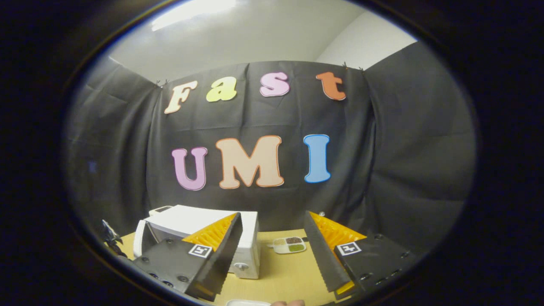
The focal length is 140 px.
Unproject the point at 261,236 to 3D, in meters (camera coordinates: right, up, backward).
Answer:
(-0.063, -0.548, -0.651)

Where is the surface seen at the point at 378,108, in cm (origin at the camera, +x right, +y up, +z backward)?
(76.4, 37.0, -71.3)

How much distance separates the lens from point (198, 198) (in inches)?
28.93

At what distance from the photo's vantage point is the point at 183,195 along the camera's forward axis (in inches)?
28.20

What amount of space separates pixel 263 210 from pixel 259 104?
722mm

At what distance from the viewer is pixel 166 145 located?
703 millimetres

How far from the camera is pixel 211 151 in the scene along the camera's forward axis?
2.472 feet

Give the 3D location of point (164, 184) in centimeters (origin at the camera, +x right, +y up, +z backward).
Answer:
(-70.9, -22.8, -67.3)

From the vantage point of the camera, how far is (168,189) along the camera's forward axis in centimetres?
68.0

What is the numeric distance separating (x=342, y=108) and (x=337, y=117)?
0.093m

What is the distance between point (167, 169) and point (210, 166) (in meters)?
0.313

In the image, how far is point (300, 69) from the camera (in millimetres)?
810

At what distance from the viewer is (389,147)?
62.7 cm

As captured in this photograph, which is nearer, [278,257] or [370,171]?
[278,257]

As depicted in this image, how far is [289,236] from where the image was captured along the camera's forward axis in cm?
64.0

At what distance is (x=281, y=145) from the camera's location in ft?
2.516

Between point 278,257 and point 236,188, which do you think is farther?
point 236,188

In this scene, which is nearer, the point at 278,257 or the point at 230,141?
the point at 278,257

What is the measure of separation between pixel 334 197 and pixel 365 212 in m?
0.326

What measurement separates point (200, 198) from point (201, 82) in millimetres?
914

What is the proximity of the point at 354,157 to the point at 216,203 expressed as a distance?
36.12 inches
